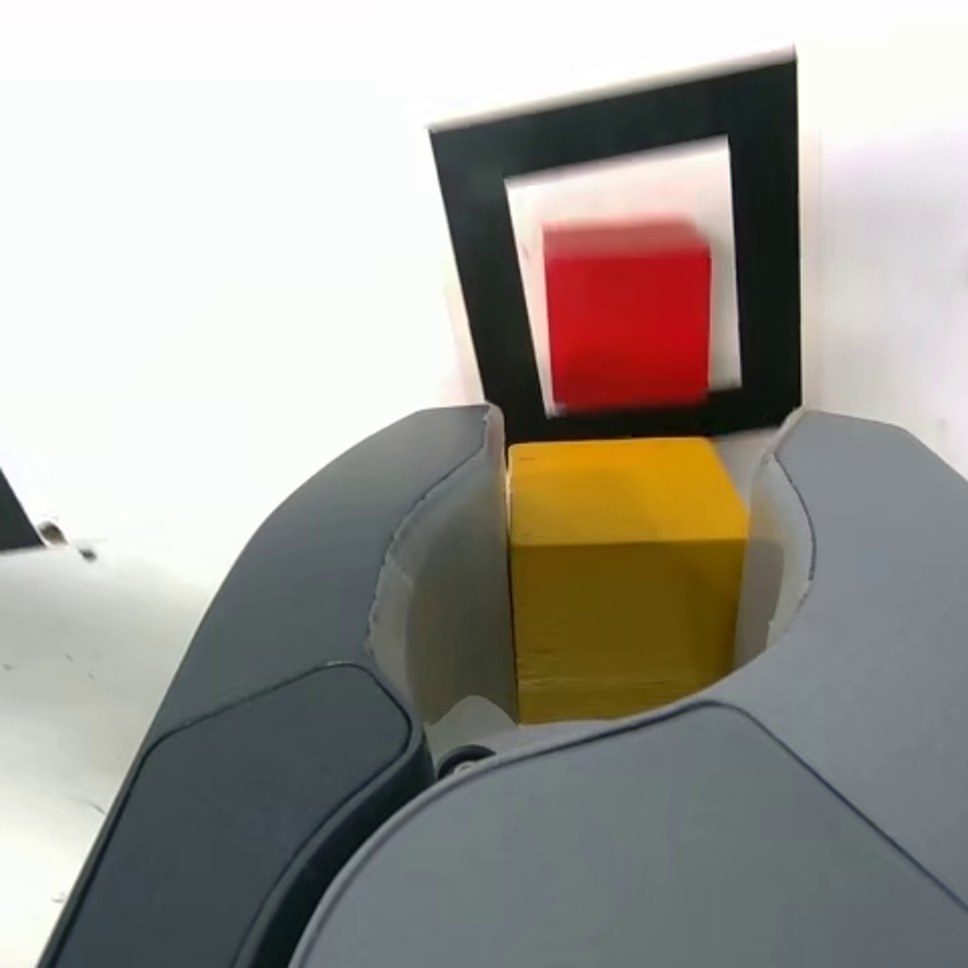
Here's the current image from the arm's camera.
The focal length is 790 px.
the red cube span across ... 0.04 metres
range to the red cube ... 0.19 metres
